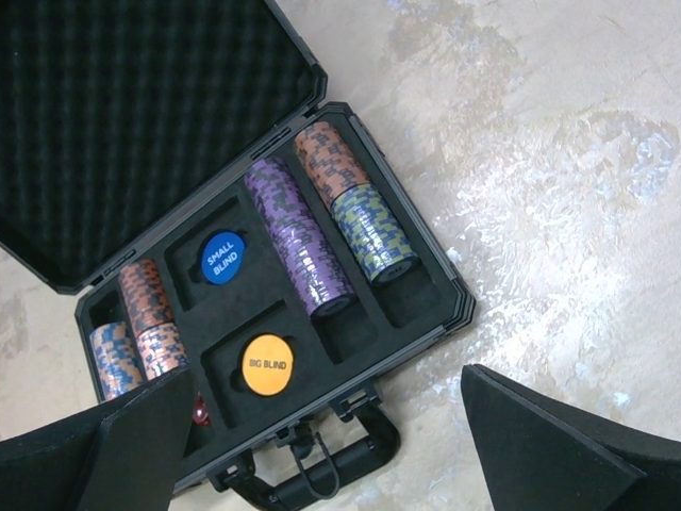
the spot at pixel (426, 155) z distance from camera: 15.6 in
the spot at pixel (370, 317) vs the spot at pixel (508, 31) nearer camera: The spot at pixel (370, 317)
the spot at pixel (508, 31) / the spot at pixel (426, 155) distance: 4.9 in
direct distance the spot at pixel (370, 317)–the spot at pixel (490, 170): 6.1 in
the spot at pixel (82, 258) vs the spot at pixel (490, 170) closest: The spot at pixel (490, 170)
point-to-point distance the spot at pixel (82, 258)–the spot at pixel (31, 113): 5.5 in
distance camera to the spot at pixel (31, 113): 15.4 in
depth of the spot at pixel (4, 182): 16.4 in
